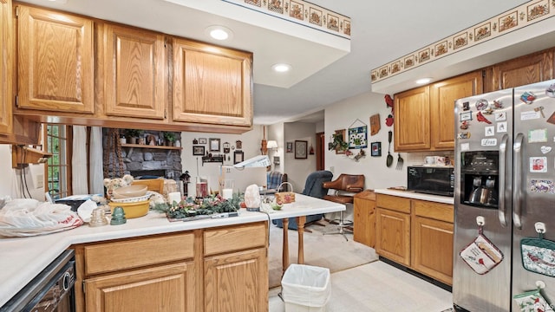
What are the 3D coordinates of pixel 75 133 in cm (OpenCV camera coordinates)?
(-276, -30, 339)

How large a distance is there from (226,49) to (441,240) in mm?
2569

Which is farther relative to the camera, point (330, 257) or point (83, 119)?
point (330, 257)

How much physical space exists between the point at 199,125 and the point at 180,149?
4381 mm

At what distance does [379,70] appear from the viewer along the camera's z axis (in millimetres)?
3051

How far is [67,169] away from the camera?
10.8 ft

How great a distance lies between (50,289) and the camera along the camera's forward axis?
991 mm

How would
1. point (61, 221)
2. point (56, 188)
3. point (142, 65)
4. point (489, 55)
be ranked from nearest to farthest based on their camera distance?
point (61, 221)
point (142, 65)
point (489, 55)
point (56, 188)

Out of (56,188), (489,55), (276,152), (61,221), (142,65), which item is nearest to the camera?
(61,221)

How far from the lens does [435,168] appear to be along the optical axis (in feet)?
8.27

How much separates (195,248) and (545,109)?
7.81 feet

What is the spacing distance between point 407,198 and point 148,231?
2.48m

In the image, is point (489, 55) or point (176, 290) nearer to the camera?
point (176, 290)

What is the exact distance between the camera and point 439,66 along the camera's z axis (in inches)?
93.7

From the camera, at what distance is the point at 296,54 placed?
1.97m

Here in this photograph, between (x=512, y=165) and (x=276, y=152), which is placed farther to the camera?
(x=276, y=152)

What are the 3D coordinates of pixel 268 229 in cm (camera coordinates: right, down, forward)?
(-7, 53, 178)

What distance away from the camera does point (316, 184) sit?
4.50 m

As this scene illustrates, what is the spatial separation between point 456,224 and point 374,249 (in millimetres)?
1543

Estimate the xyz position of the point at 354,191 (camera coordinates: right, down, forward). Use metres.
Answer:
(1.33, 0.61, 4.28)

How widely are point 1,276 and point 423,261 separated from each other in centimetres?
301

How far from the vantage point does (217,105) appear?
1888 mm

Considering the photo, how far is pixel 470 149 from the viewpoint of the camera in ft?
6.46
